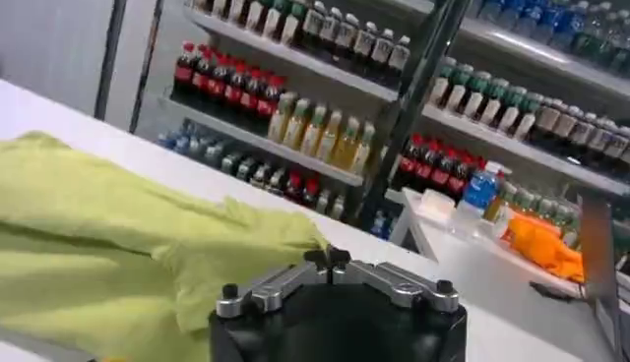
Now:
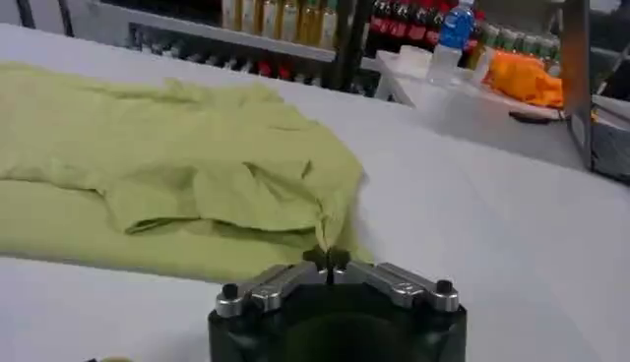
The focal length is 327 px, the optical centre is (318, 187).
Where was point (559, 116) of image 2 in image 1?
[580, 293]
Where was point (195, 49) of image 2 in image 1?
[236, 149]
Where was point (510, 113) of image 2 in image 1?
[530, 283]
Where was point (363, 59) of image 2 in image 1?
[388, 190]
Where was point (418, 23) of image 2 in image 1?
[443, 169]
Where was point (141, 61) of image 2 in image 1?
[194, 171]
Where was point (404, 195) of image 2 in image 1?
out of view
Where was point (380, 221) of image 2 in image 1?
out of view
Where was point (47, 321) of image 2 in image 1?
out of view
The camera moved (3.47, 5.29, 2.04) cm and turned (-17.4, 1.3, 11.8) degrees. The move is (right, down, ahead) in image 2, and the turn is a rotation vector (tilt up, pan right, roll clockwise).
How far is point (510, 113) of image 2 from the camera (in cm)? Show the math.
Match in image 1: (530, 283)
Lens distortion: small
With the camera's turn undone = (530, 283) rotated by (17.4, -1.3, -11.8) degrees = (520, 139)
Shift in y = 139 - 113 = 26 px
Pixels from centre = 139 - 187 = -48 px
Depth = (focal length · move down - pixels from centre · move ahead) / shift = (327 · 5.29 - (-48) · 2.04) / 26 = (1729.83 - (-97.92)) / 26 = 1827.75 / 26 = 70.3 cm
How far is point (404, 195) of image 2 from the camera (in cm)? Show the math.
Match in image 1: out of view, so can't triangulate
Estimated depth ≈ 33.3 cm
